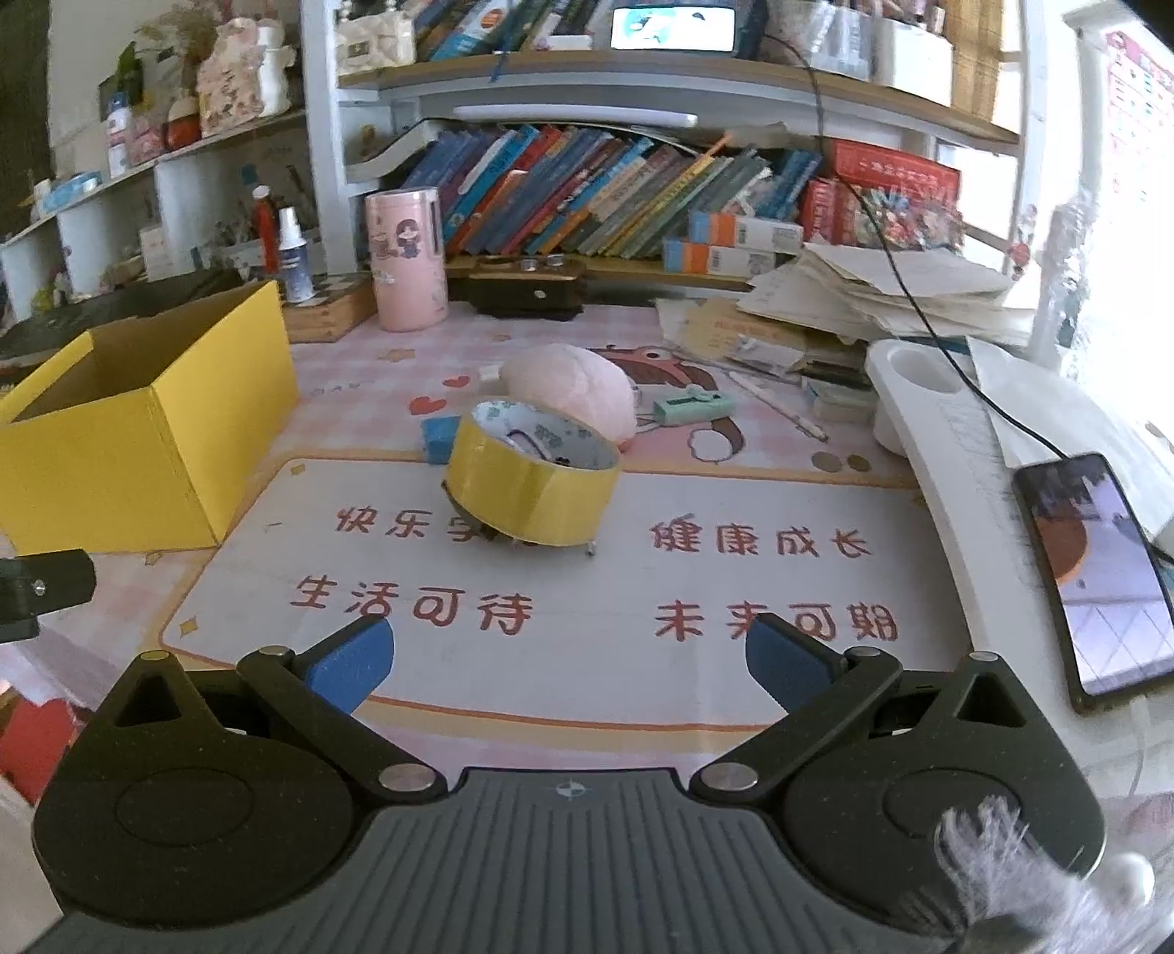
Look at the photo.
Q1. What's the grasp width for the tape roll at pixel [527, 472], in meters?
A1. 0.085 m

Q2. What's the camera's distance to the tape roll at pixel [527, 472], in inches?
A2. 10.2 in

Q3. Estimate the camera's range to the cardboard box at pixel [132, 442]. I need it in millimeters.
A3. 248 mm

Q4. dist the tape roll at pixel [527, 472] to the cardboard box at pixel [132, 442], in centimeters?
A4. 23.9 cm

